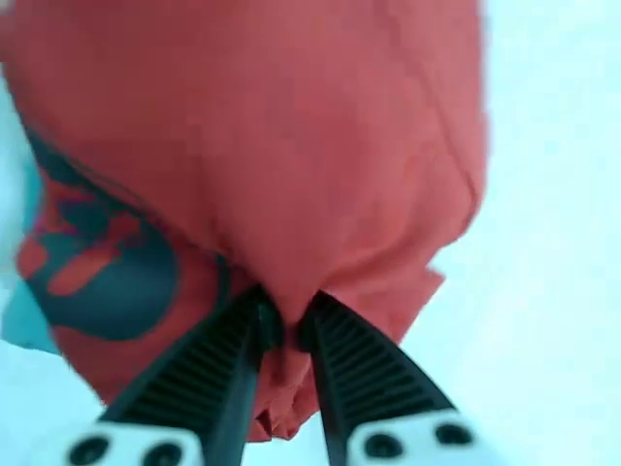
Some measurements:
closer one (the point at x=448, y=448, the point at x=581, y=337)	point at x=448, y=448
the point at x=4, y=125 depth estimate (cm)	17.8
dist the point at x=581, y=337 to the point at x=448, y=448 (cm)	18.6
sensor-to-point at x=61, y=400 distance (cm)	24.3
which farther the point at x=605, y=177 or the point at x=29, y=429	point at x=29, y=429
